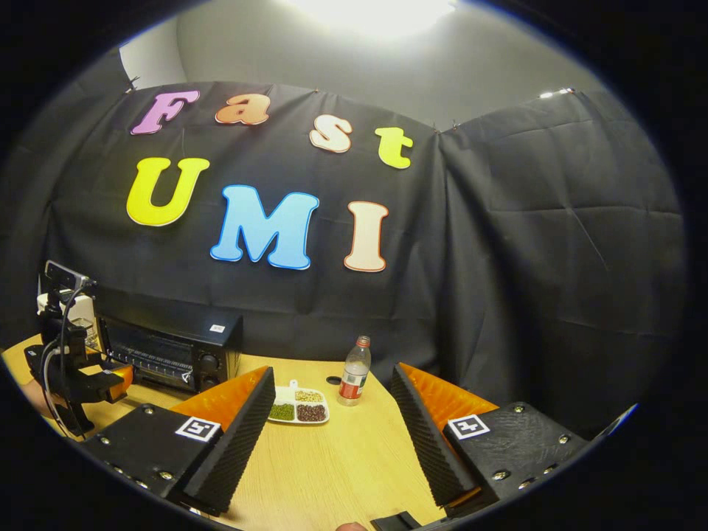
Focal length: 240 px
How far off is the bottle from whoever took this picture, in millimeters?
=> 456
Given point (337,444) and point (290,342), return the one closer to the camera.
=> point (337,444)
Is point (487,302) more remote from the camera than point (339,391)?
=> Yep
